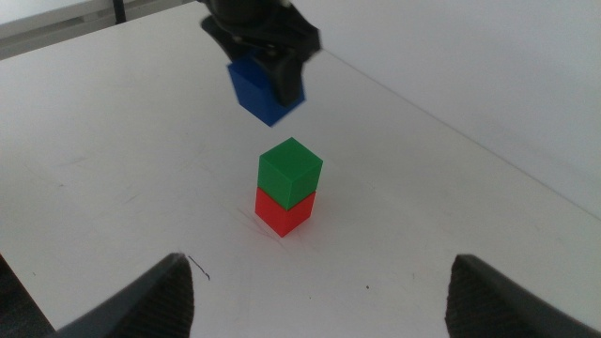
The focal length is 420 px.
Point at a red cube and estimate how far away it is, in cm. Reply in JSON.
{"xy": [283, 220], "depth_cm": 48.8}
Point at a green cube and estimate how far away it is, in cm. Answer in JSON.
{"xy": [288, 163], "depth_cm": 45.2}
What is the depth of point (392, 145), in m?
0.651
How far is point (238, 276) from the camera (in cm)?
46.6
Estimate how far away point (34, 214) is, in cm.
48.3
